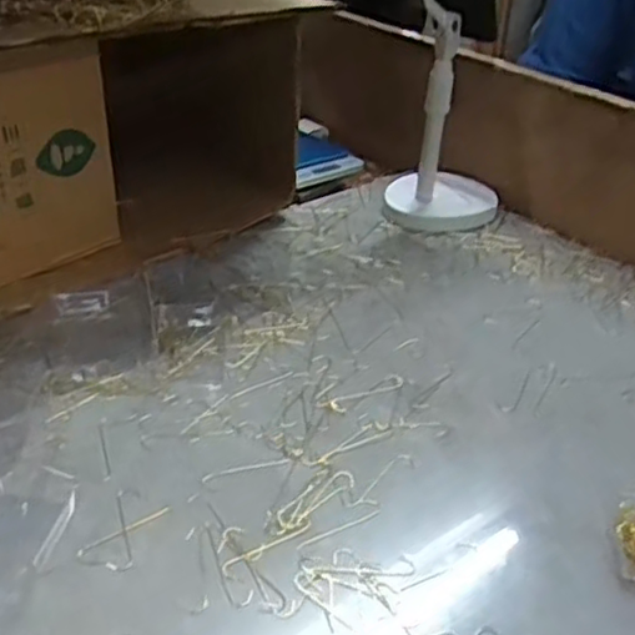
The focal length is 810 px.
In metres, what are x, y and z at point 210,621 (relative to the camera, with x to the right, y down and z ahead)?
(-0.058, 0.163, 0.434)

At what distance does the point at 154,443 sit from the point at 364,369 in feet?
0.586

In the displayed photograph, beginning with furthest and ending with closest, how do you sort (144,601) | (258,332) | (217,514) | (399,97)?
(399,97)
(258,332)
(217,514)
(144,601)

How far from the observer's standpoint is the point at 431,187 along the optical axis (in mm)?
887

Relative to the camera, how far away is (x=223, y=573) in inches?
18.13

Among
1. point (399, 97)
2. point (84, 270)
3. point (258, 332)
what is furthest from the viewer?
point (399, 97)

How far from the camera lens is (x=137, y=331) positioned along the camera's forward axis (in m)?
0.653

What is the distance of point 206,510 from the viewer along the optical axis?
1.641 ft

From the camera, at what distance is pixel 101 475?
0.521 m

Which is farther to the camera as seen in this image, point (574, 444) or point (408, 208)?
point (408, 208)

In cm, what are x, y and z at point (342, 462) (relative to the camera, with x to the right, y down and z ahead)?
(1.7, 9.7, 54.3)

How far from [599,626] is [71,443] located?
0.345 meters

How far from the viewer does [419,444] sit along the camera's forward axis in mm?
564

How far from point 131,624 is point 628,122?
65.6 centimetres

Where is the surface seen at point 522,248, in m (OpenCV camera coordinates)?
(0.213, -0.071, 0.853)

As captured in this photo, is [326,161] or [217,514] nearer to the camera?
[217,514]

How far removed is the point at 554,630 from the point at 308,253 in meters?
0.460

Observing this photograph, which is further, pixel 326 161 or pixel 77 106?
pixel 326 161

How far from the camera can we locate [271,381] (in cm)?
61.8

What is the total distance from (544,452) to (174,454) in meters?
0.253

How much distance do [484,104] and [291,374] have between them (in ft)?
1.498

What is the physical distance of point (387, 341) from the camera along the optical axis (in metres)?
0.679

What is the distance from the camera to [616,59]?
1273 mm
